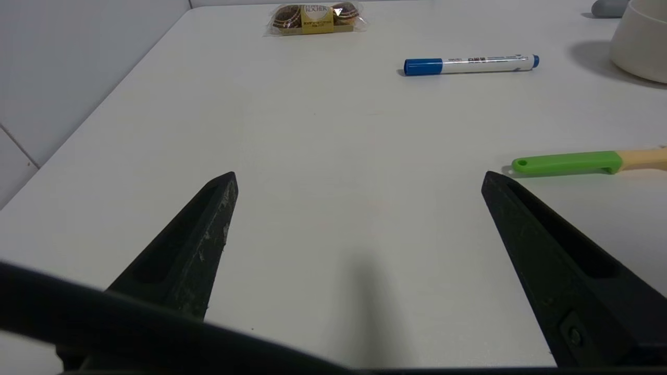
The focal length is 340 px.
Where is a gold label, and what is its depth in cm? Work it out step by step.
Location: (313, 19)
Opposite edges: (302, 19), (332, 17)
Size in the image = sqrt((332 - 302)^2 + (19 - 17)^2) = 30 px
Actual size ≈ 4.1 cm
Distance = focal length * actual size / size in the image = 340 * 4.1 / 30 = 46.5 cm
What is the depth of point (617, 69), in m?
0.353
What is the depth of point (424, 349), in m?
0.166
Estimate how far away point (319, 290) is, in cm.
19.1
